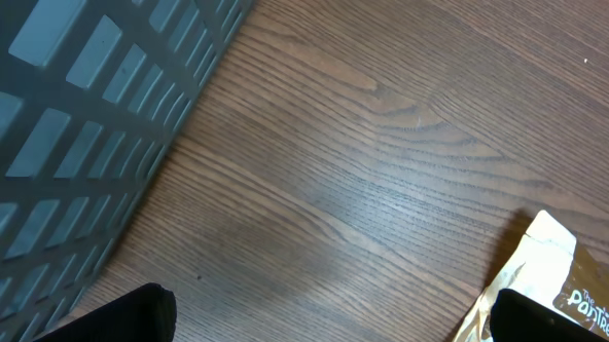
Query: To get the tool pointing straight at the grey slatted basket @ (67,90), which way do I go and by how much?
Result: 9.3 centimetres to the left and 5.1 centimetres up
